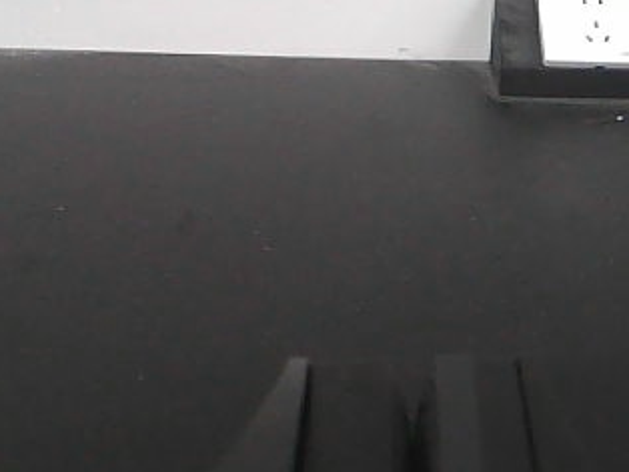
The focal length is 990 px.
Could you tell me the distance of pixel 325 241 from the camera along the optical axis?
0.531 m

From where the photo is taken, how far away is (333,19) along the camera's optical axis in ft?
2.635

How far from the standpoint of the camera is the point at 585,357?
1.418 ft

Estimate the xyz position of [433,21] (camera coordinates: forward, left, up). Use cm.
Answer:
(79.8, -9.7, 17.7)

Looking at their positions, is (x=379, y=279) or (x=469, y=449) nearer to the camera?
(x=469, y=449)

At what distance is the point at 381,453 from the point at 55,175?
541 millimetres

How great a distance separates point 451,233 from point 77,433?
0.232 metres

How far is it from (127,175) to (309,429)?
52.3 cm

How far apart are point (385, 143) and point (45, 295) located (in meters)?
0.255

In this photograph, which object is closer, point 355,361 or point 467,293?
point 355,361

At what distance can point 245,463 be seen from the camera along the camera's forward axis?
99 mm

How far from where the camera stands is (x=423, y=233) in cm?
54.0

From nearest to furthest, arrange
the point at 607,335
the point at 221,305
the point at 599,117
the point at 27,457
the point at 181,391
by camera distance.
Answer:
1. the point at 27,457
2. the point at 181,391
3. the point at 607,335
4. the point at 221,305
5. the point at 599,117

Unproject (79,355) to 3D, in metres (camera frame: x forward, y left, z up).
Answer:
(0.442, 0.100, -0.051)

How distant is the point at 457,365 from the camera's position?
4.37 inches

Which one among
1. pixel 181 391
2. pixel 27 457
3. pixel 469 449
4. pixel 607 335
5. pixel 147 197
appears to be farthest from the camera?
pixel 147 197

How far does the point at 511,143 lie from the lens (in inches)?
25.64

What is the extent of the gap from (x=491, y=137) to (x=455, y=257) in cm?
17.5

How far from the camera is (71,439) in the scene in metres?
0.392

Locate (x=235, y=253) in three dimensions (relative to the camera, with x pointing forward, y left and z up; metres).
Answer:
(0.521, 0.041, -0.009)

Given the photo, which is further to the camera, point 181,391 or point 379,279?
point 379,279

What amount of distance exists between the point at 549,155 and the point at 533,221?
9.9cm

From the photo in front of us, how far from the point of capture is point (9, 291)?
19.31 inches
